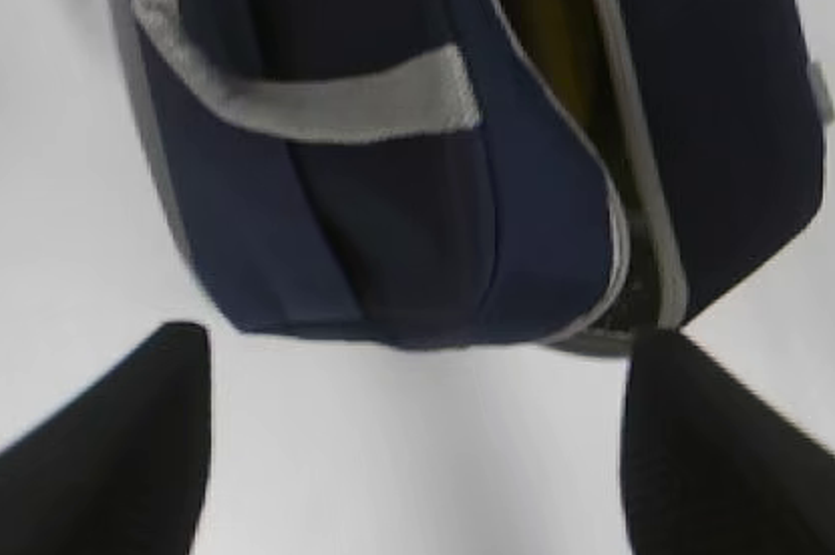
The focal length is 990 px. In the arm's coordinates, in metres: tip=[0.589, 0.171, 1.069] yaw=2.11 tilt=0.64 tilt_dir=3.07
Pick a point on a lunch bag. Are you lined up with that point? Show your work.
Lunch bag: at (367, 11)
Going straight down, the gripper lands at: (118, 334)
Offset right in the image ≈ 0.030 m
Offset up in the image ≈ 0.083 m
Image right, in the arm's axes = (cos(yaw), sin(yaw)) = (cos(2.11), sin(2.11)) = (-0.513, 0.858)
Image up, in the arm's axes = (-sin(yaw), cos(yaw)) = (-0.858, -0.513)
Move = offset right × image right + offset up × image up = 0.030 × (-0.513, 0.858) + 0.083 × (-0.858, -0.513) = (-0.087, -0.017) m
New position = tip + move = (0.589, 0.171) + (-0.087, -0.017) = (0.502, 0.154) m
Length of the move = √((-0.087)² + (-0.017)²) = 0.089 m
Lined up (within 0.02 m)? 0.089 ≥ 0.02, so no
